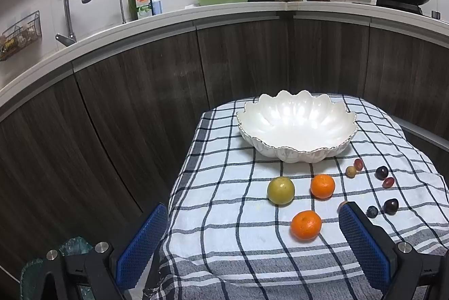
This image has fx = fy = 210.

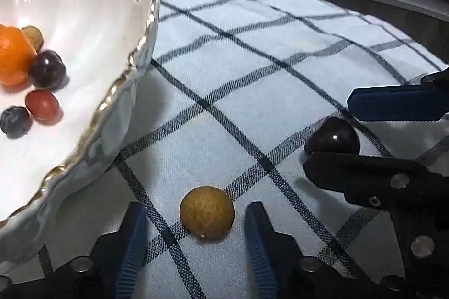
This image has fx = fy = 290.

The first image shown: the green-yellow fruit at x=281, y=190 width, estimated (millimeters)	47
